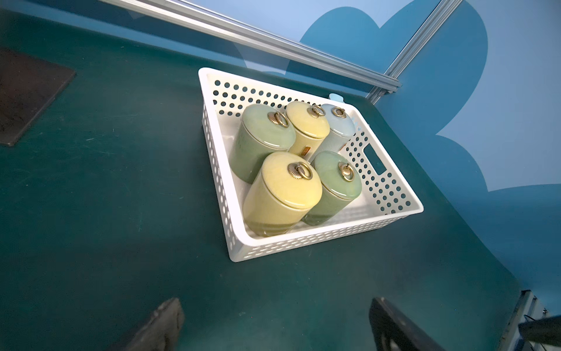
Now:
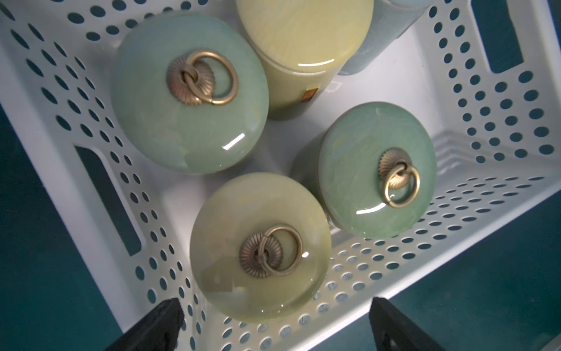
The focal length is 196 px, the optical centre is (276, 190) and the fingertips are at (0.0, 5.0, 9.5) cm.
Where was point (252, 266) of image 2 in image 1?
[294, 172]
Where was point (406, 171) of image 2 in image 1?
[348, 168]
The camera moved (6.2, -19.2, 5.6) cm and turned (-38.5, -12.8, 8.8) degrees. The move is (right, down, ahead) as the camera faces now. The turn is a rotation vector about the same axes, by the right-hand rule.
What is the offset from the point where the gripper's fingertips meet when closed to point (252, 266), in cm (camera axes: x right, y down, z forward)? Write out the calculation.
Match in image 1: (294, 172)
Lens distortion: small
Corrected for the turn = (294, 172) rotated by (38.5, 12.8, -8.8) degrees = (340, -14)
Shift in y = -14 - 266 = -280 px
Pixels from centre = -14 - 190 = -204 px
Depth = (focal length * move down - pixels from centre * move ahead) / shift = (196 * (-19.2) - (-204) * 5.6) / (-280) = (-3763.2 - (-1142.4)) / (-280) = -2620.8 / (-280) = 9.4 cm
Right of the camera ≈ -1.1 cm
Down from the camera ≈ 3.4 cm
From the fingertips = (right, down, depth) - fingertips = (-1.1, 3.4, 9.4) - (0.0, 5.0, 9.5) = (-1.1, -1.6, -0.1) cm
Would the fingertips close on that exact spot? maybe
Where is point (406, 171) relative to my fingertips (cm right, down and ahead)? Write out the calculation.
Match in image 1: (348, 168)
Lens distortion: small
Corrected for the turn = (348, 168) rotated by (38.5, 12.8, -8.8) degrees = (435, -53)
Shift in y = -53 - 171 = -224 px
Pixels from centre = -53 - 190 = -243 px
Depth = (focal length * move down - pixels from centre * move ahead) / shift = (196 * (-19.2) - (-243) * 5.6) / (-224) = (-3763.2 - (-1360.8)) / (-224) = -2402.4 / (-224) = 10.7 cm
Right of the camera = (x - centre x) * depth / focal length = (406 - 276) * 10.7 / 196 = 7.1 cm
Down from the camera = (y - centre y) * depth / focal length = (171 - 190) * 10.7 / 196 = -1.0 cm
From the fingertips = (right, down, depth) - fingertips = (7.1, -1.0, 10.7) - (0.0, 5.0, 9.5) = (7.1, -6.0, 1.2) cm
Would the fingertips close on that exact spot? no
